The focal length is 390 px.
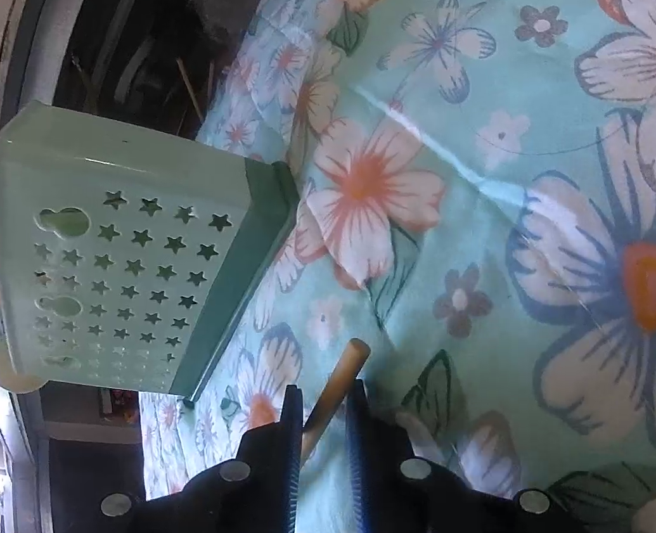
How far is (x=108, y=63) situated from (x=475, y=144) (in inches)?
31.77

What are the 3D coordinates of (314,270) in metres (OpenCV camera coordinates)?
(-0.005, 0.001, 0.145)

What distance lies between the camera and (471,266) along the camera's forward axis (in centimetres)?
9.8

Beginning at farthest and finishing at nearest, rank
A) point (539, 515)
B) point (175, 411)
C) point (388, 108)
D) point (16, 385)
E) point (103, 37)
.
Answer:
point (103, 37), point (175, 411), point (16, 385), point (388, 108), point (539, 515)

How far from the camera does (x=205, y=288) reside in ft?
0.64

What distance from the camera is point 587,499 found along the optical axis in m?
0.06

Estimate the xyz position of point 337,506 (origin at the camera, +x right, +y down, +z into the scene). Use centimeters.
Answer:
(0.4, 7.9, 11.2)

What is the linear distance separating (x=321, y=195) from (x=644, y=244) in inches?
4.59

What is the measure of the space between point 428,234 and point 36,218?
160 mm

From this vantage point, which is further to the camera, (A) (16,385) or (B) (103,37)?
(B) (103,37)

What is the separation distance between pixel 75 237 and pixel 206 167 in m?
0.07

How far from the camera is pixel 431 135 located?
0.12 m

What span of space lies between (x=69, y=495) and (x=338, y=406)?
4.246 ft

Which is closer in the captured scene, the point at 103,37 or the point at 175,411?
the point at 175,411

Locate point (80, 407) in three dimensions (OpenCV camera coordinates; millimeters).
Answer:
(-618, 338, 779)

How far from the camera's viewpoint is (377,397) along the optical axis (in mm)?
112

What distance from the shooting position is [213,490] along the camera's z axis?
66mm

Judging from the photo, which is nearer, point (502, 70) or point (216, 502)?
point (216, 502)

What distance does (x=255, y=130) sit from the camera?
0.23 meters

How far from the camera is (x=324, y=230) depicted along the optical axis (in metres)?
0.15

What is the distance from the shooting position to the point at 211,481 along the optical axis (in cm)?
6.9

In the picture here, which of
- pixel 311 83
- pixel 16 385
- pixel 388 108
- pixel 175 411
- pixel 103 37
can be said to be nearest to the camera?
pixel 388 108
